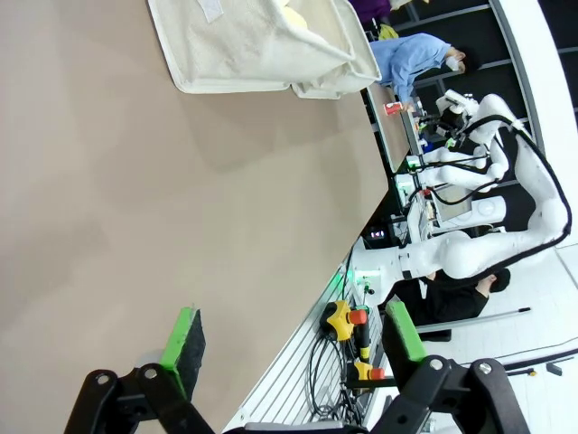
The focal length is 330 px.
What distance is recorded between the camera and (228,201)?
355 millimetres

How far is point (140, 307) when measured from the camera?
23.3 cm

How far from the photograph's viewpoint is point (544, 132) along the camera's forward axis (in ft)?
10.103

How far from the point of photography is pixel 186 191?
30.4 cm

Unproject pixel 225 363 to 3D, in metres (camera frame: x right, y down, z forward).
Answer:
(-0.062, 0.140, 0.298)

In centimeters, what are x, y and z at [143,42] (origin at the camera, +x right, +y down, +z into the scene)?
(-14.8, -18.1, 27.5)

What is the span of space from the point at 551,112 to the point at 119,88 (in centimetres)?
452.6

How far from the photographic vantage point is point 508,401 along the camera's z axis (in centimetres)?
7.3

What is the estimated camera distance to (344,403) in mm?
796

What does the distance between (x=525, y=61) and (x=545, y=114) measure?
0.727 m

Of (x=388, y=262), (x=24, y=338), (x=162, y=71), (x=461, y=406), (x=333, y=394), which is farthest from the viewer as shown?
(x=388, y=262)

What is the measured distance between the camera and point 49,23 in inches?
7.12

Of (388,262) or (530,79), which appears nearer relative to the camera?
(388,262)

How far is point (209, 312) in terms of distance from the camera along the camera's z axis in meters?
0.298

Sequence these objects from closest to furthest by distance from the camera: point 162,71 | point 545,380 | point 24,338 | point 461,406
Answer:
point 461,406, point 24,338, point 162,71, point 545,380

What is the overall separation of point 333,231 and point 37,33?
0.540 m

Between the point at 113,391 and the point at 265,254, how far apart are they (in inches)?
12.53

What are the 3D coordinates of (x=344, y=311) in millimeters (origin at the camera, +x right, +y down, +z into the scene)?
(141, 225, 797)

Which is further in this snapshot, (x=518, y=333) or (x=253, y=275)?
(x=518, y=333)

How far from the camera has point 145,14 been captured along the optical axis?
280mm

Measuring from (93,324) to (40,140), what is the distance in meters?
0.136

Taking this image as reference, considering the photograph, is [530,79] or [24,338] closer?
[24,338]

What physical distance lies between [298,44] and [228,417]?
1.259 ft
